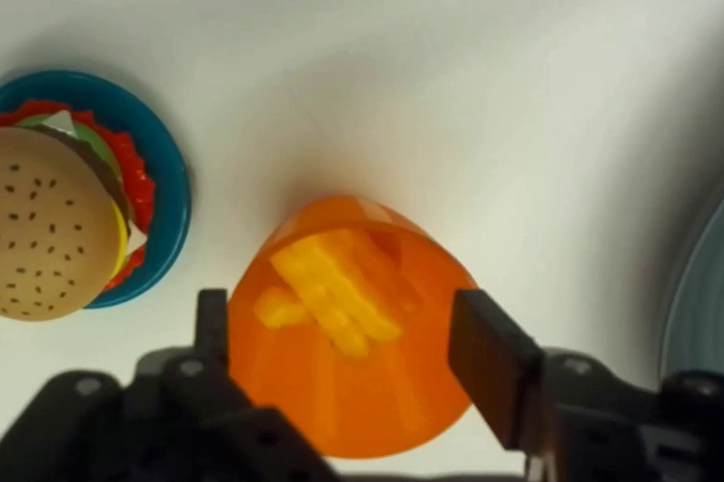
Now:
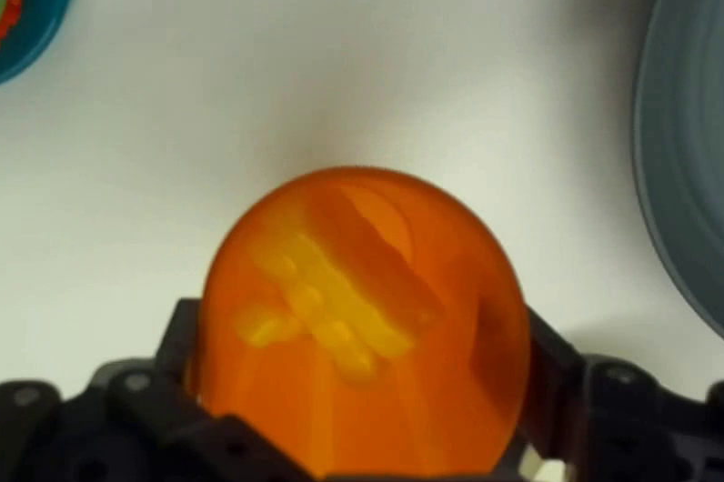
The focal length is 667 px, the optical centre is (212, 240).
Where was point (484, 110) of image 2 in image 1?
hidden
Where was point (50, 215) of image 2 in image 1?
hidden
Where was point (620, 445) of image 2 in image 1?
on the gripper
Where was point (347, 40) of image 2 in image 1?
hidden
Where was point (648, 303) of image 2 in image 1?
out of view
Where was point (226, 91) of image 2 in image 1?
hidden
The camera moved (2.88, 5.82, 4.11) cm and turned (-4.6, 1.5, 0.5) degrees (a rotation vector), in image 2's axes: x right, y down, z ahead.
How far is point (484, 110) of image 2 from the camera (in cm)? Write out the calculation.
Same point in image 1: hidden, so can't triangulate
Estimated depth: about 23.2 cm
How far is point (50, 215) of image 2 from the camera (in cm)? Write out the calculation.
Same point in image 1: hidden, so can't triangulate
Estimated depth: about 26.5 cm
